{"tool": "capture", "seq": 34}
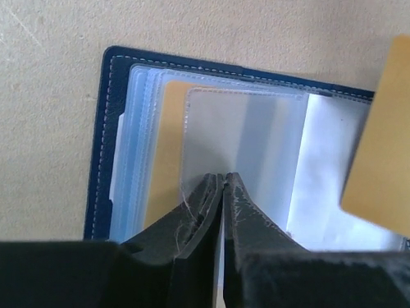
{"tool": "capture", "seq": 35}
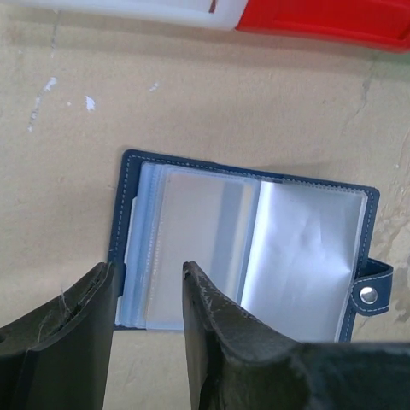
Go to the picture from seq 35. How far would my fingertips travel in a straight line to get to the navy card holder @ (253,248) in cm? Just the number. 9.8
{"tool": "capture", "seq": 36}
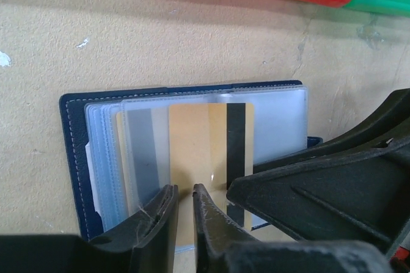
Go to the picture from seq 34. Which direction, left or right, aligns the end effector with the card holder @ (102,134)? left
